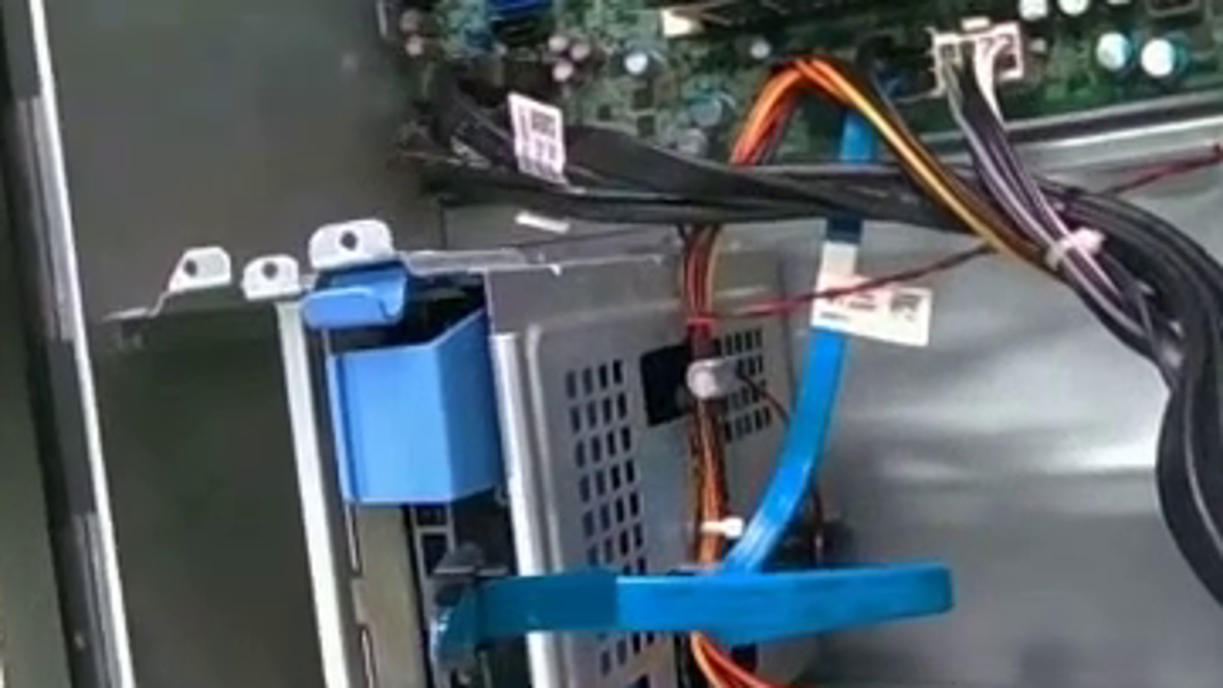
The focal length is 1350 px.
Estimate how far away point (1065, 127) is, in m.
0.31
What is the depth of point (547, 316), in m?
0.24
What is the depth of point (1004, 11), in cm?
30.6
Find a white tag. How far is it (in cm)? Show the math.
Pixel: (889, 313)
Endpoints: (819, 283), (932, 306)
Size in the image = √((932 - 819)² + (306 - 283)²) = 115 px
Real size ≈ 2.5 cm
Depth = focal length · real size / size in the image = 1350 · 2.5 / 115 = 29.3 cm
